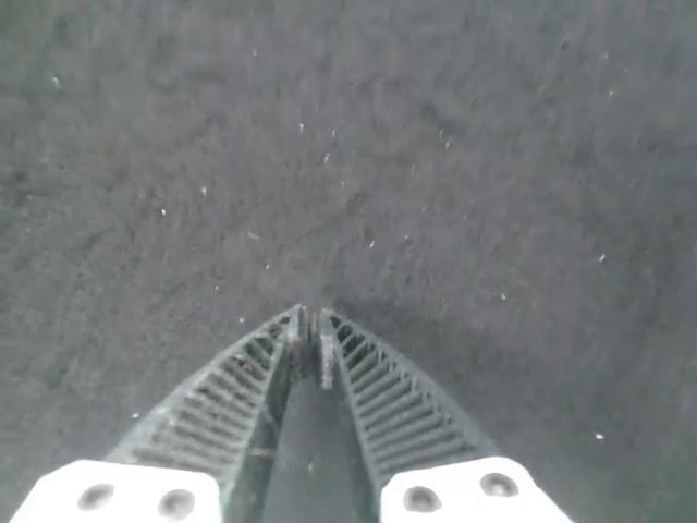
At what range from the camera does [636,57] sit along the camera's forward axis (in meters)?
0.151

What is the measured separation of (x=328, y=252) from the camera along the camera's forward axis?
144 millimetres

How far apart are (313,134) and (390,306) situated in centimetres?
5.6

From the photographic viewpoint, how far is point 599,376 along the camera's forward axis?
0.144 m

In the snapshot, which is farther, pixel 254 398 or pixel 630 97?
pixel 630 97

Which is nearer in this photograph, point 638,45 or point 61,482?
point 61,482

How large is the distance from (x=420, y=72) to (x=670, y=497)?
5.67 inches

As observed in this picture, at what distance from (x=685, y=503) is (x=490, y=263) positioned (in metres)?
0.090

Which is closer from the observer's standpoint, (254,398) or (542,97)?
(254,398)

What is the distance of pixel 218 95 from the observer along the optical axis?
0.146 m

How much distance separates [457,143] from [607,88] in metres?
0.049

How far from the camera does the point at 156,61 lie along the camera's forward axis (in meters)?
0.146

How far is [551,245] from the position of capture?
14.6 centimetres

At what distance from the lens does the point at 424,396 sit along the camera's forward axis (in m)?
0.099

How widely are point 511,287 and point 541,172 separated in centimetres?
3.5

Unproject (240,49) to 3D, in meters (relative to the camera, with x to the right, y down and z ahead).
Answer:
(-0.031, -0.061, 0.147)

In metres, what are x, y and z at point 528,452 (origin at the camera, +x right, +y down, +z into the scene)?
(0.053, 0.056, 0.141)

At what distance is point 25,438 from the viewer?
13.7cm

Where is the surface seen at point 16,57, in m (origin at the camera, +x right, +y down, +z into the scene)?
(-0.096, -0.058, 0.145)

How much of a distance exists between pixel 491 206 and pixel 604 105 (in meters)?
0.047

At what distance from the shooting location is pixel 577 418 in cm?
14.3
